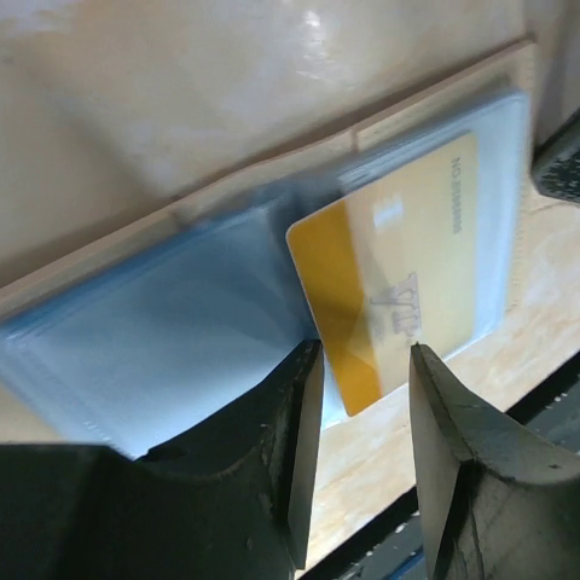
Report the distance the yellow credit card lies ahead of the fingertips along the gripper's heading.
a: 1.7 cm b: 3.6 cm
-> a
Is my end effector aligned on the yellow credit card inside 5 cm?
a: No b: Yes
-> b
